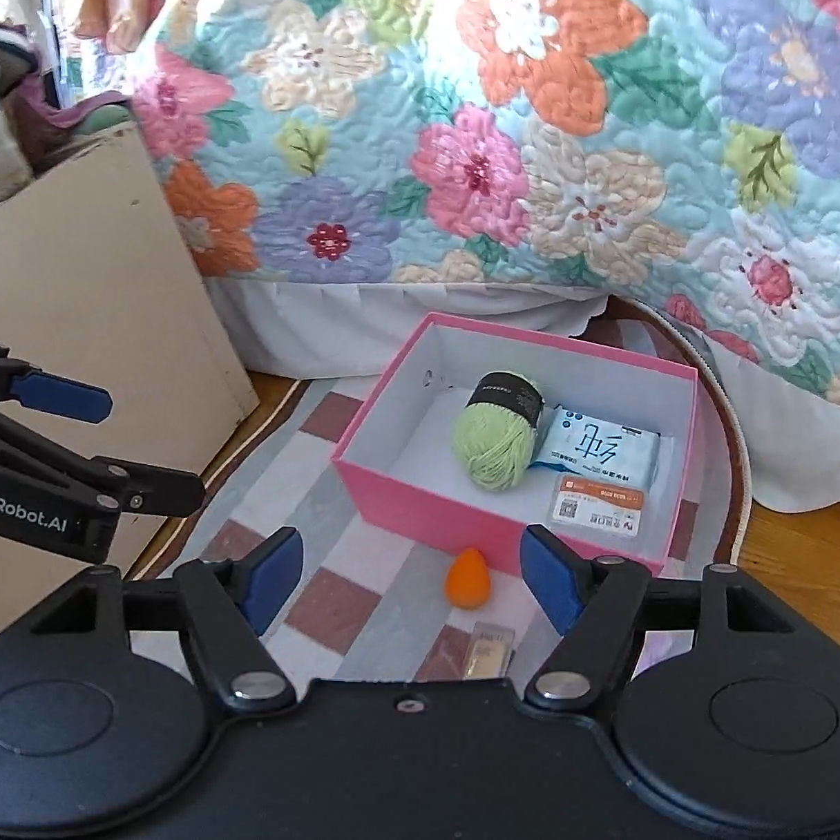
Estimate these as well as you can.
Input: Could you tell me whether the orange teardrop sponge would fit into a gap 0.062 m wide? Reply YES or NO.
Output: YES.
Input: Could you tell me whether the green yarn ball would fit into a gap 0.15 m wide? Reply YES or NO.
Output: YES.
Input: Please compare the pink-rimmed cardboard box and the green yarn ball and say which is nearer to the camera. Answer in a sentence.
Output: The green yarn ball is closest.
